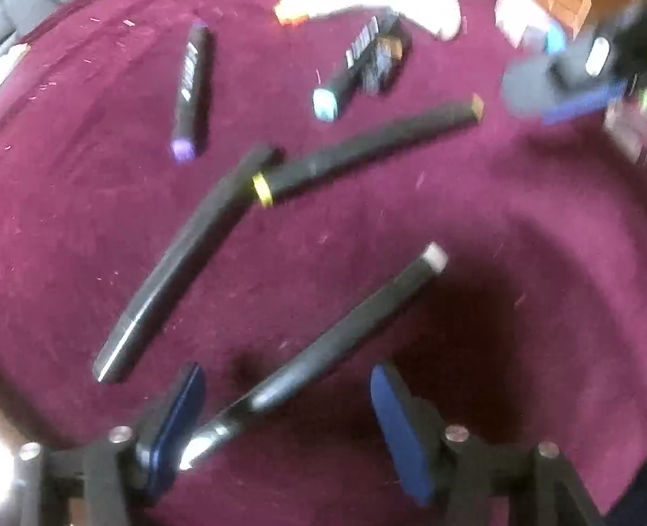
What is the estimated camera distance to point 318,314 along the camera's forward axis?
0.477ft

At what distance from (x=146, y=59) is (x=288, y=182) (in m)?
0.198

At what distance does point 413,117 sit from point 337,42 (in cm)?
9.9

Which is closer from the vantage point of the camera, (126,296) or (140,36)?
(126,296)

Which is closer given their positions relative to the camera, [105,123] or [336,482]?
[336,482]

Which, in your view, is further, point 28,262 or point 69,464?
point 28,262

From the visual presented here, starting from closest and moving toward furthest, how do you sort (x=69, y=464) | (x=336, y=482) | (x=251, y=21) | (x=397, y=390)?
(x=69, y=464), (x=397, y=390), (x=336, y=482), (x=251, y=21)

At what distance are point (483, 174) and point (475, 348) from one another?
9.6 cm

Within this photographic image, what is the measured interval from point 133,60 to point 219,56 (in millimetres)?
89

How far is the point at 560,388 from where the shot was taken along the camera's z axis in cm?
13.1

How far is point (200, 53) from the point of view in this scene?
19.7cm

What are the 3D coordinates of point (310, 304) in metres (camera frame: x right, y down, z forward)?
(-0.006, 0.019, 0.147)

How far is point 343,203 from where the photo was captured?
16.3cm

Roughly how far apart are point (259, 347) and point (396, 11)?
270 millimetres

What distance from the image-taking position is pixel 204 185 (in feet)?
0.551

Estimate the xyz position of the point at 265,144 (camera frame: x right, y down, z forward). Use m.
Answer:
(-0.029, -0.063, 0.166)

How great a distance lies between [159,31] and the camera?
0.229 meters

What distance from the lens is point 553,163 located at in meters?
0.173

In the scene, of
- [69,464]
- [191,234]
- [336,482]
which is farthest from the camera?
[191,234]

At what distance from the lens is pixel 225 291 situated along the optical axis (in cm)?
14.9

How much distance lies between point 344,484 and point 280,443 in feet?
0.113

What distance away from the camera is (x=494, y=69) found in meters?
0.202

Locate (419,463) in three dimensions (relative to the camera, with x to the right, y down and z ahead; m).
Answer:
(0.024, 0.047, 0.066)
